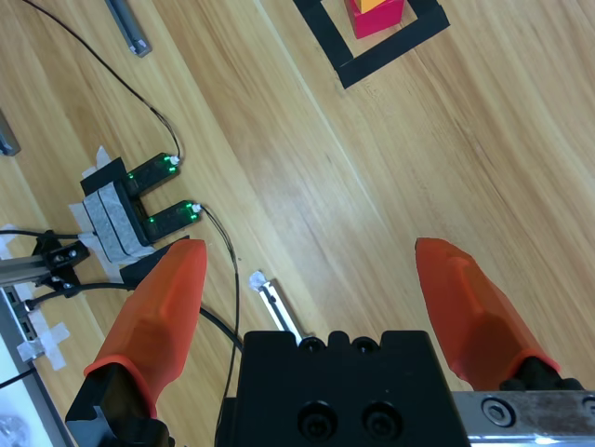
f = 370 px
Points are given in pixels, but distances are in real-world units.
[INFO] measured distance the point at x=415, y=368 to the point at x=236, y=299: 11.7 in
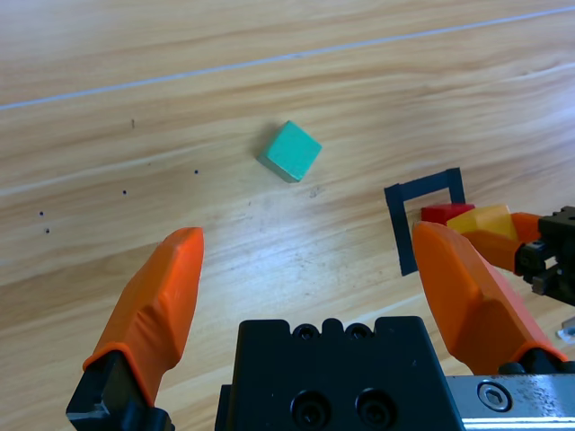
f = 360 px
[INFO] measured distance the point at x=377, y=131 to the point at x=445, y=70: 4.4 in
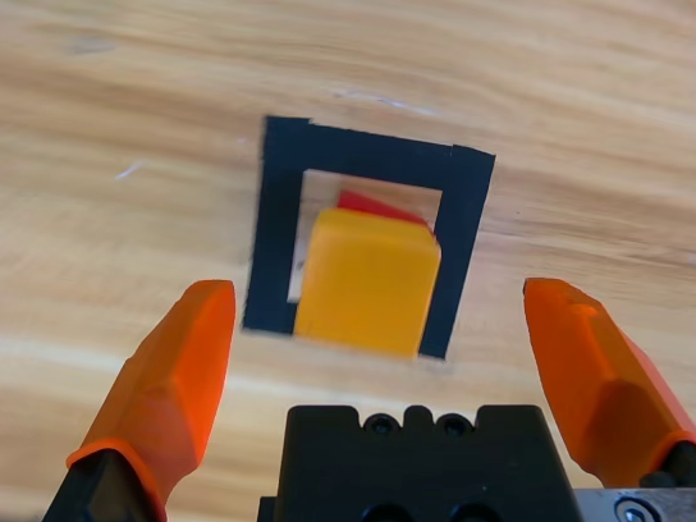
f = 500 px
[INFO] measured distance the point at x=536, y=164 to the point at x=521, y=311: 2.8 in
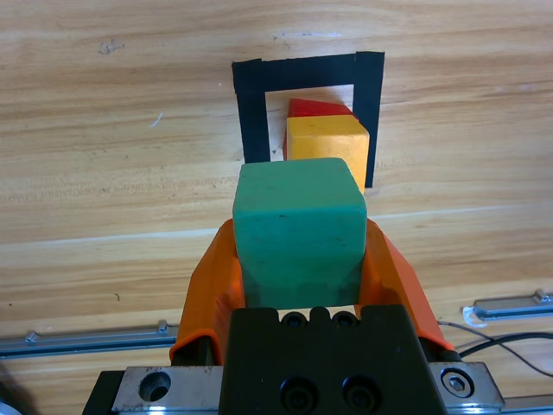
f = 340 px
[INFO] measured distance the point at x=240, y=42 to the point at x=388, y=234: 7.8 in
